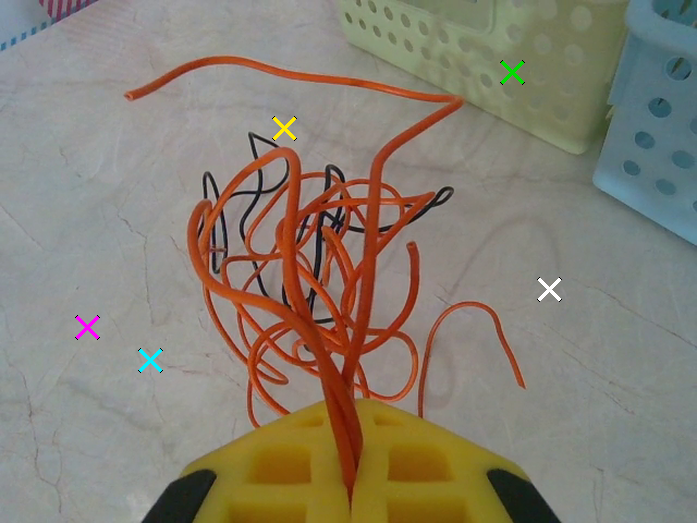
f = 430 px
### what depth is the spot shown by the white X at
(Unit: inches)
7.1 inches

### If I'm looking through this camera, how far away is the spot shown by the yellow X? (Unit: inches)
10.8 inches

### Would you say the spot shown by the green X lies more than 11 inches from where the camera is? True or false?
False

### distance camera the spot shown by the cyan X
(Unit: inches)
7.9 inches

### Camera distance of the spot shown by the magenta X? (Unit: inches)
8.6 inches

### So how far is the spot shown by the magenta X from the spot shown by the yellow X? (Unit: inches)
6.4 inches

